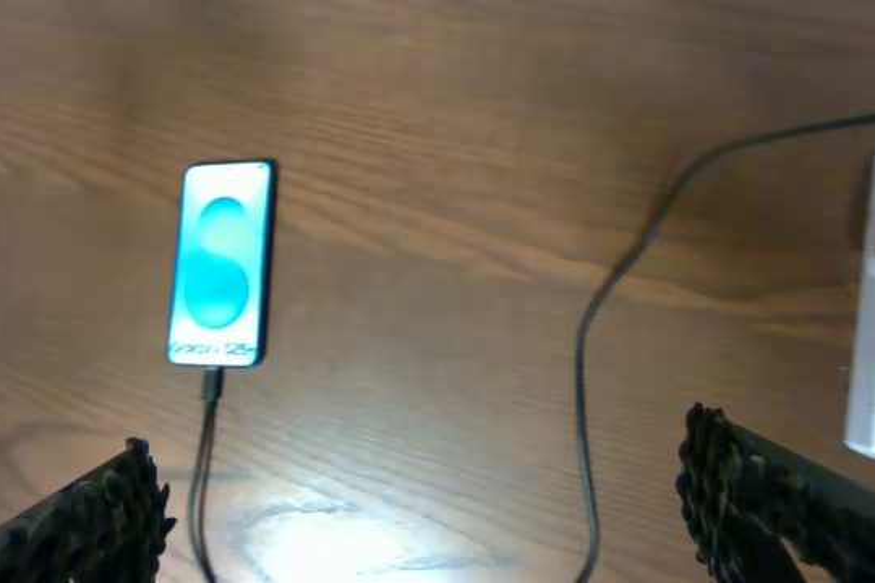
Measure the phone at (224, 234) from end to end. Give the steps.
Real span: about 15.5 cm
Endpoints: (214, 365), (230, 163)
Apparent span = sqrt((230 - 214)^2 + (365 - 163)^2) = 203 px
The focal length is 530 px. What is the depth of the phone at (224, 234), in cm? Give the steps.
Distance = focal length * real span / apparent span = 530 * 15.5 / 203 = 40.5 cm
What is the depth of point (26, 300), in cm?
43.0
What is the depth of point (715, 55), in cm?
36.7
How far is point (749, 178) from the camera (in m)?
0.351
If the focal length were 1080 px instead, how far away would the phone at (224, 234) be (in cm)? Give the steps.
Distance = focal length * real span / apparent span = 1080 * 15.5 / 203 = 82.5 cm
